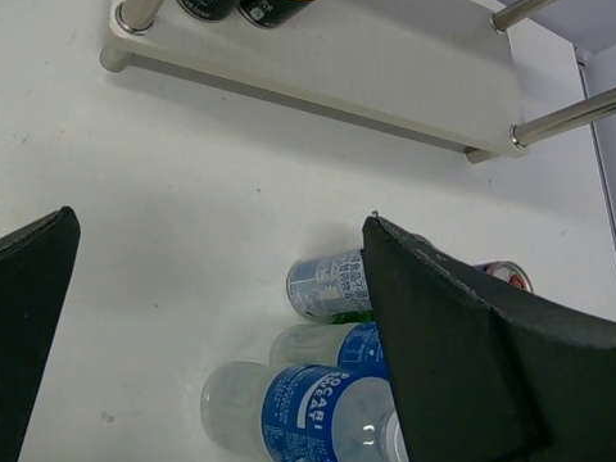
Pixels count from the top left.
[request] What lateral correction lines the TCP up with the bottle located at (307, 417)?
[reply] It comes to 4.4 centimeters to the right.
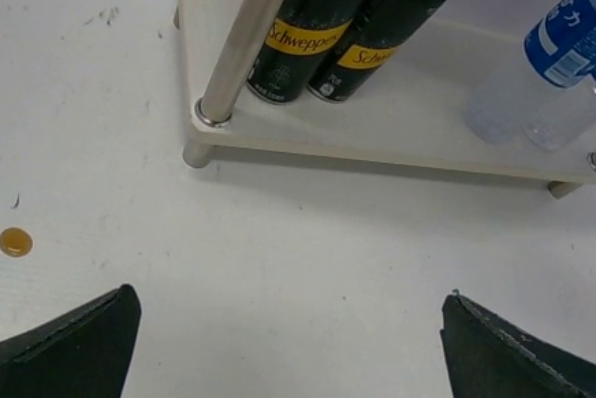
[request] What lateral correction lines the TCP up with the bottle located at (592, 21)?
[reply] It comes to 23.1 centimeters to the right.
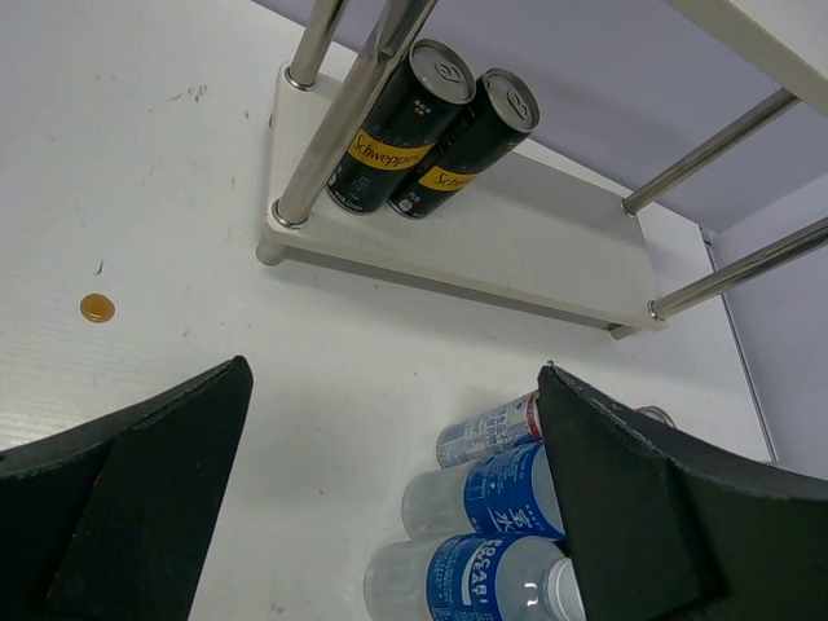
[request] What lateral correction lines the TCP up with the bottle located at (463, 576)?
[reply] It comes to 3.6 centimeters to the right.
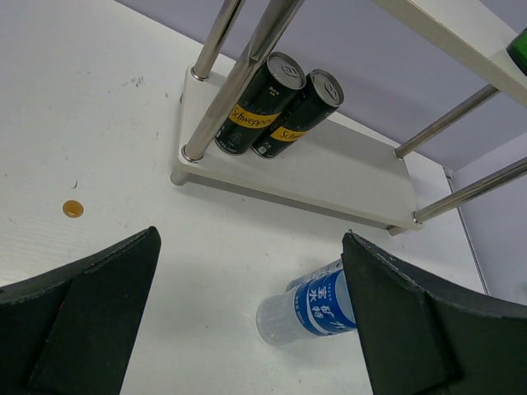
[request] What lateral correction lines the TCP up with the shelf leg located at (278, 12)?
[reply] It comes to 1.7 centimeters to the right.
